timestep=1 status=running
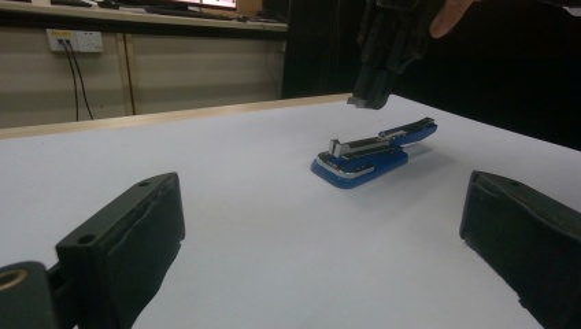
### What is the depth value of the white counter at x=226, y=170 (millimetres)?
In camera coordinates, the white counter at x=226, y=170 has a depth of 313 mm.

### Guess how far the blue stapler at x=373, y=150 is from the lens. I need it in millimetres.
From where the picture was taken, the blue stapler at x=373, y=150 is about 345 mm away.

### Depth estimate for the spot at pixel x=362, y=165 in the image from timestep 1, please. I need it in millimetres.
By my estimate, the spot at pixel x=362, y=165 in the image from timestep 1 is 325 mm from the camera.

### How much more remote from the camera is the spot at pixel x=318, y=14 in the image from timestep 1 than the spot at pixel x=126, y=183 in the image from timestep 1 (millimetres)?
The depth gap between the spot at pixel x=126, y=183 in the image from timestep 1 and the farther spot at pixel x=318, y=14 in the image from timestep 1 is 977 mm.

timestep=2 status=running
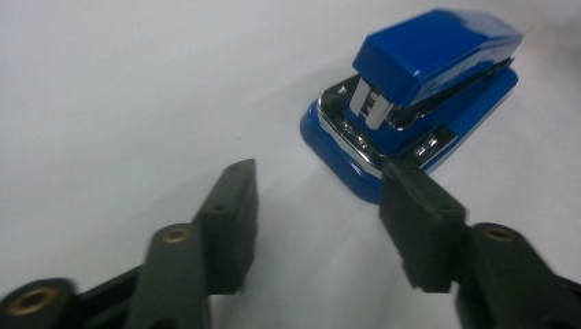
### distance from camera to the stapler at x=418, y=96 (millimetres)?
Measured from the camera, the stapler at x=418, y=96 is 97 mm away.

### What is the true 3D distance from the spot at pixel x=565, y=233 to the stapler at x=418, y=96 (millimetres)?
In the real scene, the spot at pixel x=565, y=233 and the stapler at x=418, y=96 are separated by 102 mm, point to point.

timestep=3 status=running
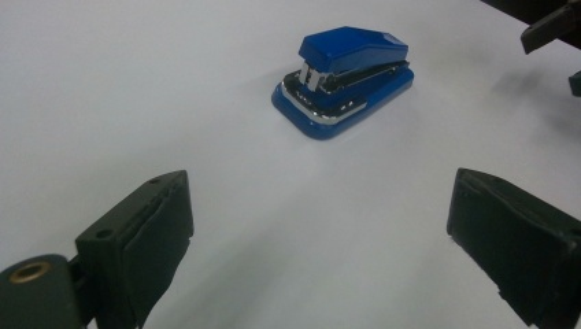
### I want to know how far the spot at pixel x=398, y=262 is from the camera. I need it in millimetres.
From the viewpoint of this photo, the spot at pixel x=398, y=262 is 161 mm away.

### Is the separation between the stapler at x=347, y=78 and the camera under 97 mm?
no

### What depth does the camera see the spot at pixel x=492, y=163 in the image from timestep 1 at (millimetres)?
The spot at pixel x=492, y=163 in the image from timestep 1 lies at roughly 412 mm from the camera.

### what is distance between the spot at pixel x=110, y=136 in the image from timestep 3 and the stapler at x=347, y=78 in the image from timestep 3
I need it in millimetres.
The stapler at x=347, y=78 in the image from timestep 3 lies at a distance from the spot at pixel x=110, y=136 in the image from timestep 3 of about 157 mm.

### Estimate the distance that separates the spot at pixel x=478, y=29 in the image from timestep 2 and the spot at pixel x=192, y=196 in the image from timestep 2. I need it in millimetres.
distance from the spot at pixel x=478, y=29 in the image from timestep 2 to the spot at pixel x=192, y=196 in the image from timestep 2 is roughly 127 mm

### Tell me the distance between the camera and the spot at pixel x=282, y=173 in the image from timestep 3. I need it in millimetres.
The picture puts the spot at pixel x=282, y=173 in the image from timestep 3 at a depth of 183 mm.

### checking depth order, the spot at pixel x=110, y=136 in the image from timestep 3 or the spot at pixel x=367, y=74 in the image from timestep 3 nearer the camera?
Of the spot at pixel x=110, y=136 in the image from timestep 3 and the spot at pixel x=367, y=74 in the image from timestep 3, the shallower in depth is the spot at pixel x=110, y=136 in the image from timestep 3.

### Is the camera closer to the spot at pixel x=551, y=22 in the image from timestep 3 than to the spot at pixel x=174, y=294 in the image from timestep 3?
no

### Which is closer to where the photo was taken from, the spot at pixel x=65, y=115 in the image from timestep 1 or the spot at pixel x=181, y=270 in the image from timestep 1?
Out of the spot at pixel x=65, y=115 in the image from timestep 1 and the spot at pixel x=181, y=270 in the image from timestep 1, closest to the camera is the spot at pixel x=181, y=270 in the image from timestep 1.

